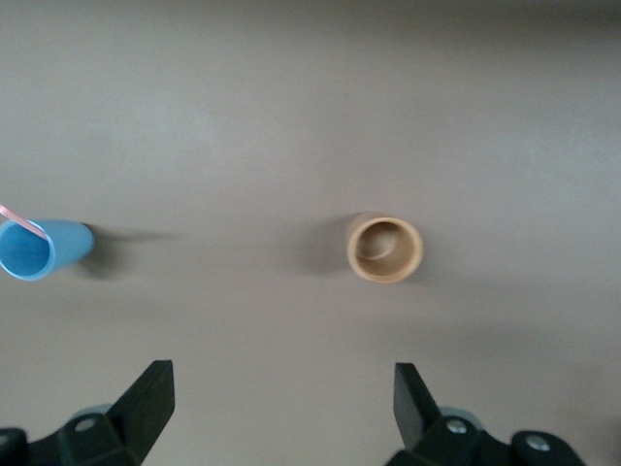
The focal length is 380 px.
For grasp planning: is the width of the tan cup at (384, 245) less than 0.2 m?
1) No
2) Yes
2

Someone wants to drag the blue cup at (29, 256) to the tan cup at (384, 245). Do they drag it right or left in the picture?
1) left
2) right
2

